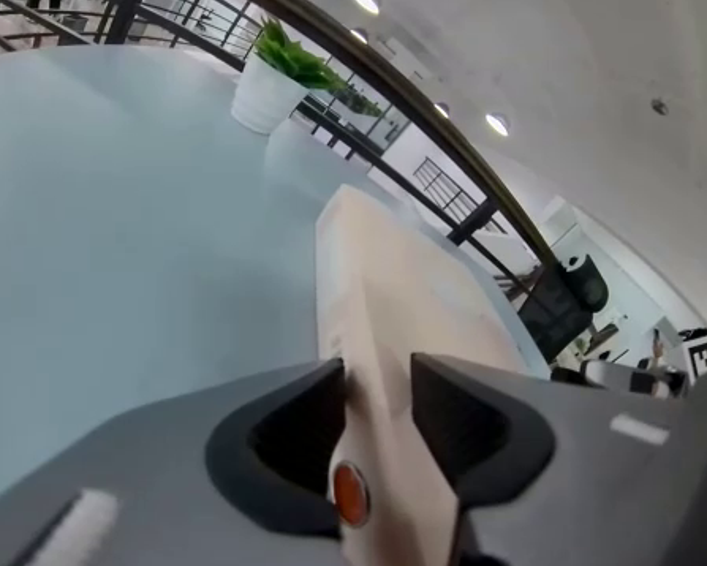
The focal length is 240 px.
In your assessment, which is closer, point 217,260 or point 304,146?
point 217,260

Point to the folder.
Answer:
[389,267]

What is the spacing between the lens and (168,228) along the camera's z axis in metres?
0.137

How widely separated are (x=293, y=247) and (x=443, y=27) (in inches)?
213.08

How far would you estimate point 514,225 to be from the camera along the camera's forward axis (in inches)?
32.56

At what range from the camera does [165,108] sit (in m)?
0.191

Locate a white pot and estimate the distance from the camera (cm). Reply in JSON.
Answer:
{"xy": [261, 97], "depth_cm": 25.8}

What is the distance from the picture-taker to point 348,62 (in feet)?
1.475

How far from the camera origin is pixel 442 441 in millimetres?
81

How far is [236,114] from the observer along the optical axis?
284 mm

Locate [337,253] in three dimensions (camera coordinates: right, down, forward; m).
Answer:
(-0.011, -0.020, 0.166)

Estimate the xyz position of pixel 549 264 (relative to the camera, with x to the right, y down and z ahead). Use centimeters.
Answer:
(89.6, -5.4, 89.5)

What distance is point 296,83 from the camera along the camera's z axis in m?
0.249

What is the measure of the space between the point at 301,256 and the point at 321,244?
0.072 ft

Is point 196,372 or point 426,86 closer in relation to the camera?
point 196,372

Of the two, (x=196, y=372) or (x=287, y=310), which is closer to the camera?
(x=196, y=372)

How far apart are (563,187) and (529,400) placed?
4.870 m

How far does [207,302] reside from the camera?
0.434ft

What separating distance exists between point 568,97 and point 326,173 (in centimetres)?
454.9
